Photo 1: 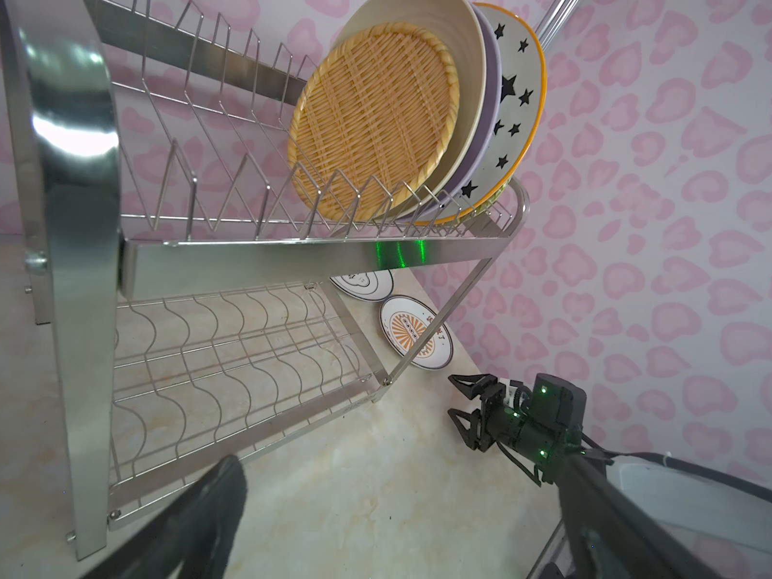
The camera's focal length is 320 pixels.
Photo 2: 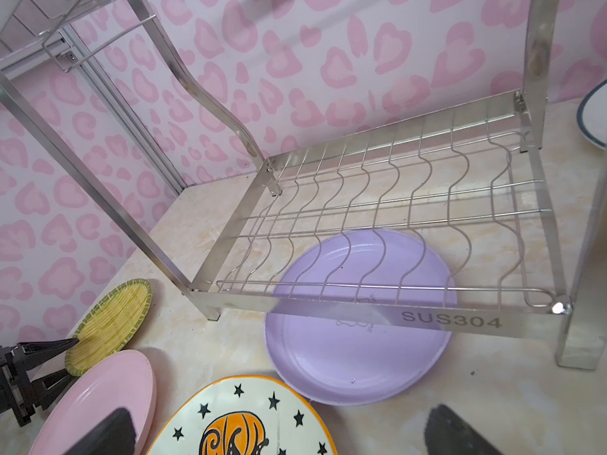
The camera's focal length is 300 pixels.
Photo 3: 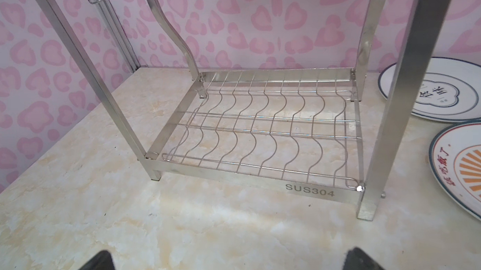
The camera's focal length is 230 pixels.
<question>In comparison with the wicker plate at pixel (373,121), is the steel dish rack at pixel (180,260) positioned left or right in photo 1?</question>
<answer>left</answer>
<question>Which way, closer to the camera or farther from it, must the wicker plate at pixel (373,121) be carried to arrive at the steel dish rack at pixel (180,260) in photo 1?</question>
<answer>closer</answer>
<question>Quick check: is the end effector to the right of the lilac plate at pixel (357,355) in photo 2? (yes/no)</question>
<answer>No</answer>
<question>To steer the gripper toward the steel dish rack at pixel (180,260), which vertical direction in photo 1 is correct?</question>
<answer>up</answer>
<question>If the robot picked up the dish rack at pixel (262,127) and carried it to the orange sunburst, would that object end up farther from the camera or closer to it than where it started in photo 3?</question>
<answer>closer</answer>
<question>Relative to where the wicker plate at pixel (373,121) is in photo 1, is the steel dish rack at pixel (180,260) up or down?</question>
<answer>down</answer>
